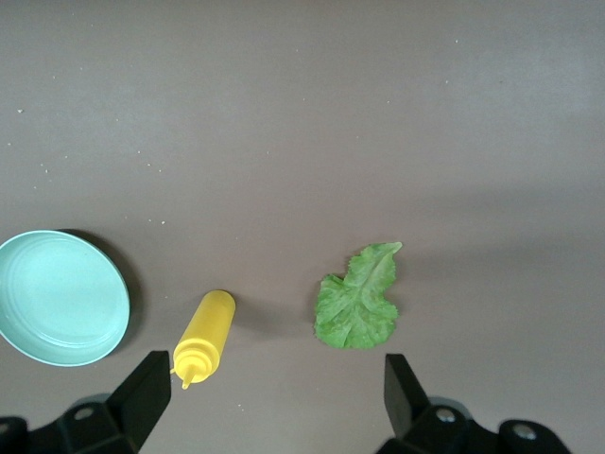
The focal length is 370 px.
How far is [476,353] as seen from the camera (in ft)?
1.70

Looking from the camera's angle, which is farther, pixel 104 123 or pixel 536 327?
pixel 536 327

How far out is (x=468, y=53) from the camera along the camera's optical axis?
1.411ft

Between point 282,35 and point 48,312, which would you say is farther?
point 48,312

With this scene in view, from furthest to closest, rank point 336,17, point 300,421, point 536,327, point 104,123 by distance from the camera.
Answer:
point 300,421, point 536,327, point 104,123, point 336,17

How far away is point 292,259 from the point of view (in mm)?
495

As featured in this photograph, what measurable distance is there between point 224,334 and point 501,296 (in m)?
0.37

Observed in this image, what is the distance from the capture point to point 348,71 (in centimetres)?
43.9

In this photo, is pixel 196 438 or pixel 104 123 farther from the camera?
pixel 196 438

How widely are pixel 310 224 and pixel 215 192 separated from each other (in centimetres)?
13.2

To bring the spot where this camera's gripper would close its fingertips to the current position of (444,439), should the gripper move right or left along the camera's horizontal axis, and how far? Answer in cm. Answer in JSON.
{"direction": "right", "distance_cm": 4.7}

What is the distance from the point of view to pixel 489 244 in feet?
1.58

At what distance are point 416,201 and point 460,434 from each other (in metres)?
0.40

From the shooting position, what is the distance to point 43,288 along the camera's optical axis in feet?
1.67

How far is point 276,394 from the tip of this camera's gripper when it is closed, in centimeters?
42.6

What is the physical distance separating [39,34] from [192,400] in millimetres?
531

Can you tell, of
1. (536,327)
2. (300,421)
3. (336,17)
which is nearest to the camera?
(336,17)

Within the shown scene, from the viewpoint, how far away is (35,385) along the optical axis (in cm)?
55.4

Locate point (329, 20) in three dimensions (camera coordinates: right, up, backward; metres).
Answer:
(0.029, 0.245, -0.428)

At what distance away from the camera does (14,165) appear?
0.48m

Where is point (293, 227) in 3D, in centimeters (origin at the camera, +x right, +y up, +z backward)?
(-1.5, 0.1, -48.5)

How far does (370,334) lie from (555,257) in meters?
0.27

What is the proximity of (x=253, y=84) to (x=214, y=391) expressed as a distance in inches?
17.23

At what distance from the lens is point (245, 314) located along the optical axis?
1.692 ft

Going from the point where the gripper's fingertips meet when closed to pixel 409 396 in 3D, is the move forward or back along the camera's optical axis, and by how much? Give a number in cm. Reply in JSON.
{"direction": "back", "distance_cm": 4.9}

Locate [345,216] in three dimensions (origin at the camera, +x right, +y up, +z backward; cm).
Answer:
(5.3, 1.6, -47.9)

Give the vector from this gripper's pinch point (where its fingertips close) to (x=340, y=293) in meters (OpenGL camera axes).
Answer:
(0.058, -0.027, -0.322)
